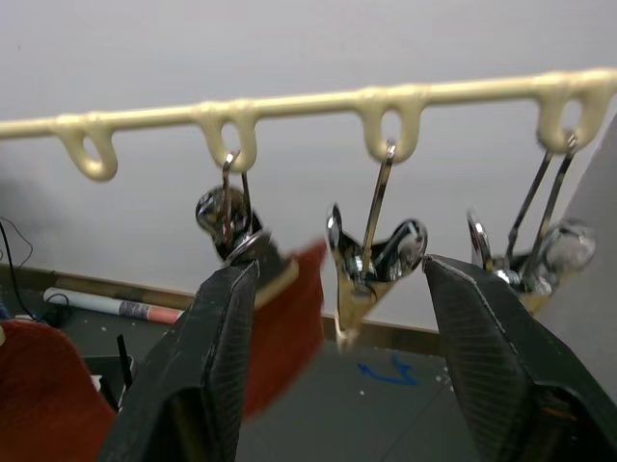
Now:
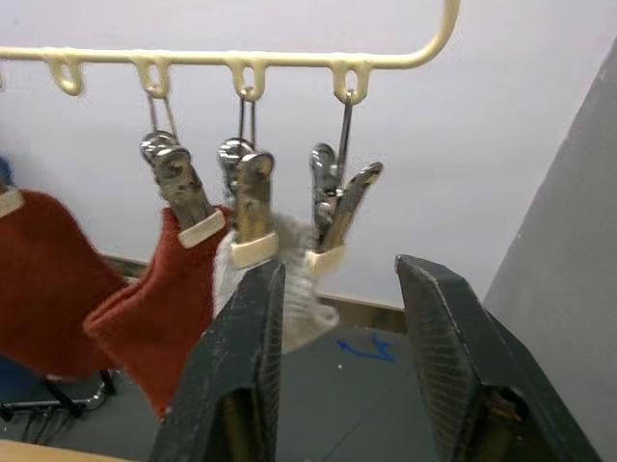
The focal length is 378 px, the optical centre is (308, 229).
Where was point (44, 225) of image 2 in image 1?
moved
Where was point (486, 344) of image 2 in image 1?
on the gripper
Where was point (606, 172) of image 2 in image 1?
out of view
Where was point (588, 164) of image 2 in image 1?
out of view
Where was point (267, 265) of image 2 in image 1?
on the gripper
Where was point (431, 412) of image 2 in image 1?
on the gripper
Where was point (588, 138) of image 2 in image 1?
out of view
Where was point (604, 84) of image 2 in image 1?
out of view
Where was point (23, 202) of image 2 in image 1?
moved
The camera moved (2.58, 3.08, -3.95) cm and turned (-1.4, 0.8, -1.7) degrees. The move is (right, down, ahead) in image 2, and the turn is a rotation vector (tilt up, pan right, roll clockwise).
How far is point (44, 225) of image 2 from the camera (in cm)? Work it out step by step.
Same point in image 1: it moved, so can't triangulate
Depth ≈ 24.1 cm
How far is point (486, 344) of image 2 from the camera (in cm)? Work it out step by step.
Same point in image 1: it moves with the camera, so can't triangulate
Depth ≈ 6.5 cm
